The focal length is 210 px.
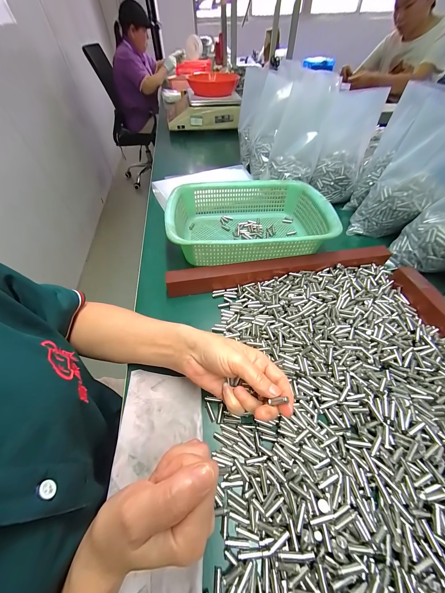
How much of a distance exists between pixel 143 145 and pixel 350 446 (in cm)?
253.4

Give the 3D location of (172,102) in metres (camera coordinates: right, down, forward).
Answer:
(-0.292, -1.128, 1.245)

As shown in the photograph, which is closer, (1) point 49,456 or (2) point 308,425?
(1) point 49,456

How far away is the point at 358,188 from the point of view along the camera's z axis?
1.664 feet

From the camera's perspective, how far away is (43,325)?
208 millimetres

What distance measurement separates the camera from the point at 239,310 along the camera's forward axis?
341mm

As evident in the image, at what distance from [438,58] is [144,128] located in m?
1.949

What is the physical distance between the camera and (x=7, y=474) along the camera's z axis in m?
0.121

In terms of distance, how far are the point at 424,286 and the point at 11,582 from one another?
1.647 ft

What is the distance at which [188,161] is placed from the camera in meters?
1.003

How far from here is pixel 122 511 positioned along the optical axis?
12.4cm

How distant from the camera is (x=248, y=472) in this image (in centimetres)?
21.2

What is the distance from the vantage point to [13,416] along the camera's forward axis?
0.135 metres

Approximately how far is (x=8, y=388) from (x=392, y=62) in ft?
6.079

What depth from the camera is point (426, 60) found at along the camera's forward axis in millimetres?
966

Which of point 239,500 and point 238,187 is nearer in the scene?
point 239,500

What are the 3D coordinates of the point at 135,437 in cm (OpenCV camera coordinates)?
(-9.4, 15.5, 23.4)

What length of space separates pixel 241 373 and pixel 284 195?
1.420 feet

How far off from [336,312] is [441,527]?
8.79 inches

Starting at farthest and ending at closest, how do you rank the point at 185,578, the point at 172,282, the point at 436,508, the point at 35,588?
the point at 172,282, the point at 436,508, the point at 185,578, the point at 35,588

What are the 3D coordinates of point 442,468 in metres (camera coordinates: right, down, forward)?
(0.213, 0.167, 0.206)

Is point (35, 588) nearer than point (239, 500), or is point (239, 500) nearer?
point (35, 588)

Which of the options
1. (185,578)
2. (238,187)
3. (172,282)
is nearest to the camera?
(185,578)
